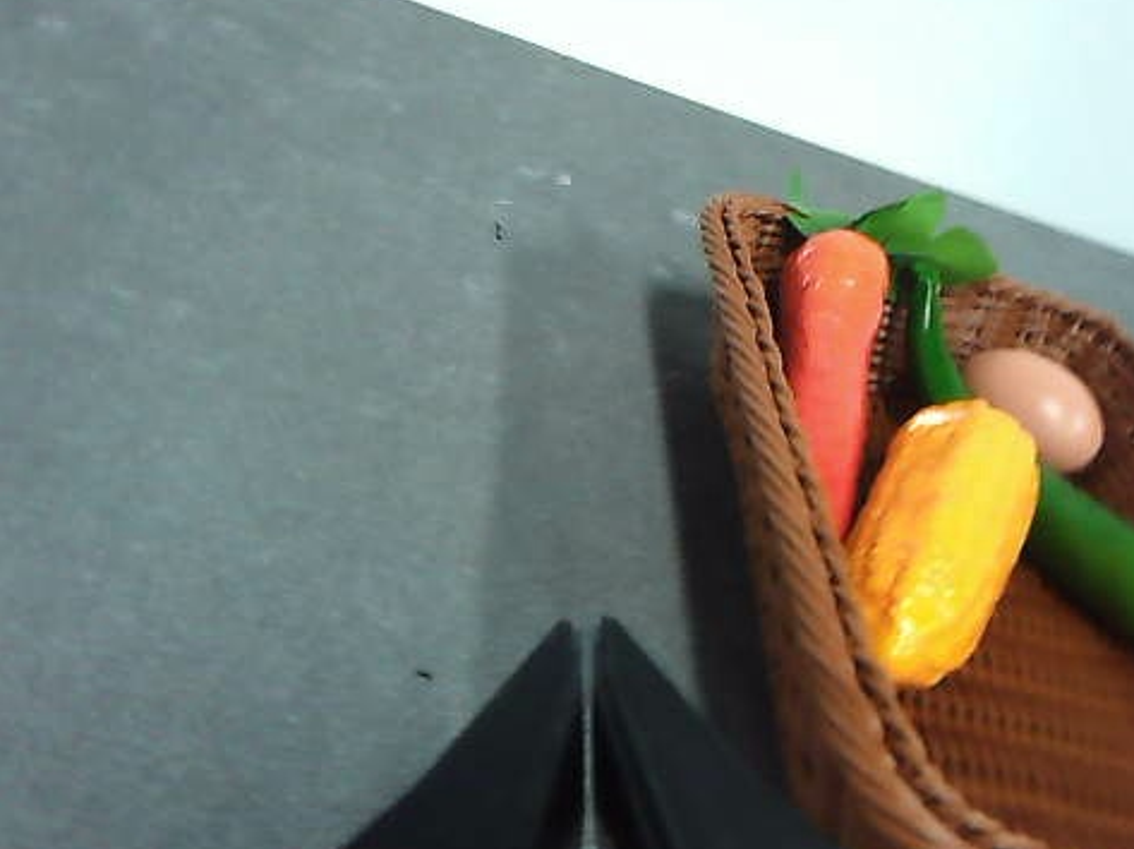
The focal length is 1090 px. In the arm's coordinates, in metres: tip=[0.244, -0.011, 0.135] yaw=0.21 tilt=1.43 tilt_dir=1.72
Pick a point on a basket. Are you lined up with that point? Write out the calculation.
Basket: pixel (811, 627)
Where the gripper would land if lowered vertically: below the picture
Gap right in the picture ≈ 0.070 m
Gap up in the picture ≈ 0.086 m
Picture right, in the arm's axes = (cos(yaw), sin(yaw)) = (cos(0.21), sin(0.21)) = (0.978, 0.208)
Picture up, in the arm's axes = (-sin(yaw), cos(yaw)) = (-0.208, 0.978)
Move = gap right × picture right + gap up × picture up = 0.070 × (0.978, 0.208) + 0.086 × (-0.208, 0.978) = (0.051, 0.099) m
New position = tip + move = (0.244, -0.011) + (0.051, 0.099) = (0.295, 0.088) m
Distance to move = √(0.051² + 0.099²) = 0.111 m
Lined up (within 0.02 m)? 0.111 ≥ 0.02, so no
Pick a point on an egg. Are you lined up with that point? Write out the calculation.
Egg: pixel (1036, 406)
Where the gripper would land if lowered vertically: below the picture
Gap right in the picture ≈ 0.202 m
Gap up in the picture ≈ 0.265 m
Picture right, in the arm's axes = (cos(yaw), sin(yaw)) = (cos(0.21), sin(0.21)) = (0.978, 0.208)
Picture up, in the arm's axes = (-sin(yaw), cos(yaw)) = (-0.208, 0.978)
Move = gap right × picture right + gap up × picture up = 0.202 × (0.978, 0.208) + 0.265 × (-0.208, 0.978) = (0.142, 0.301) m
New position = tip + move = (0.244, -0.011) + (0.142, 0.301) = (0.386, 0.290) m
Distance to move = √(0.142² + 0.301²) = 0.333 m
Lined up (within 0.02 m)? 0.333 ≥ 0.02, so no
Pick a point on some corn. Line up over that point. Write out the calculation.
Corn: pixel (943, 533)
Where the gripper would land if lowered vertically: below the picture
Gap right in the picture ≈ 0.120 m
Gap up in the picture ≈ 0.143 m
Picture right, in the arm's axes = (cos(yaw), sin(yaw)) = (cos(0.21), sin(0.21)) = (0.978, 0.208)
Picture up, in the arm's axes = (-sin(yaw), cos(yaw)) = (-0.208, 0.978)
Move = gap right × picture right + gap up × picture up = 0.120 × (0.978, 0.208) + 0.143 × (-0.208, 0.978) = (0.088, 0.165) m
New position = tip + move = (0.244, -0.011) + (0.088, 0.165) = (0.332, 0.154) m
Distance to move = √(0.088² + 0.165²) = 0.187 m
Lined up before the move (within 0.02 m)? 0.187 ≥ 0.02, so no
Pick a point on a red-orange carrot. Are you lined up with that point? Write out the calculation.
Red-orange carrot: pixel (835, 351)
Where the gripper would land if lowered vertically: below the picture
Gap right in the picture ≈ 0.107 m
Gap up in the picture ≈ 0.235 m
Picture right, in the arm's axes = (cos(yaw), sin(yaw)) = (cos(0.21), sin(0.21)) = (0.978, 0.208)
Picture up, in the arm's axes = (-sin(yaw), cos(yaw)) = (-0.208, 0.978)
Move = gap right × picture right + gap up × picture up = 0.107 × (0.978, 0.208) + 0.235 × (-0.208, 0.978) = (0.056, 0.252) m
New position = tip + move = (0.244, -0.011) + (0.056, 0.252) = (0.300, 0.241) m
Distance to move = √(0.056² + 0.252²) = 0.258 m
Lined up (within 0.02 m)? 0.258 ≥ 0.02, so no
